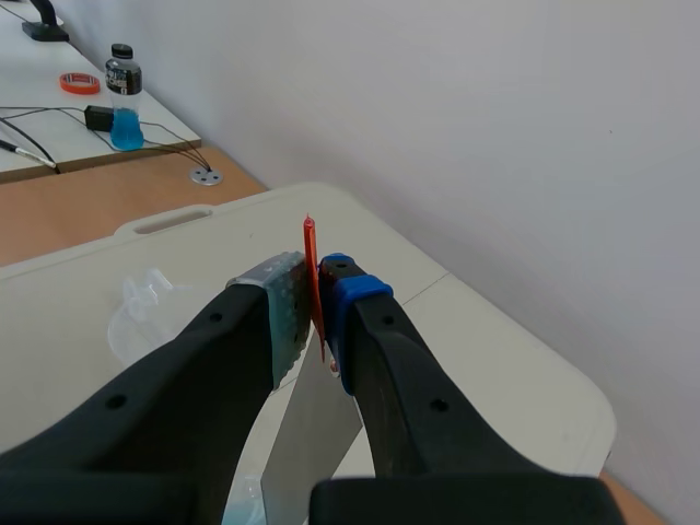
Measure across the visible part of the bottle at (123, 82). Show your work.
Real size ~ 22.5 cm
Edge pixels: (121, 43), (128, 149)
Size in the image = sqrt((128 - 121)**2 + (149 - 43)**2) = 106 px
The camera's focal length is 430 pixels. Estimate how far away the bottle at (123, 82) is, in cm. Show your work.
Distance from the camera = focal length * real size / size in the image = 430 * 22.5 / 106 = 91.3 cm
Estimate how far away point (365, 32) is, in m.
0.722
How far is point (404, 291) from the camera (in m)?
0.569
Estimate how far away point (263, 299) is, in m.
0.100
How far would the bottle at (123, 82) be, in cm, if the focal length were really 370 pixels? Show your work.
Distance from the camera = focal length * real size / size in the image = 370 * 22.5 / 106 = 78.5 cm
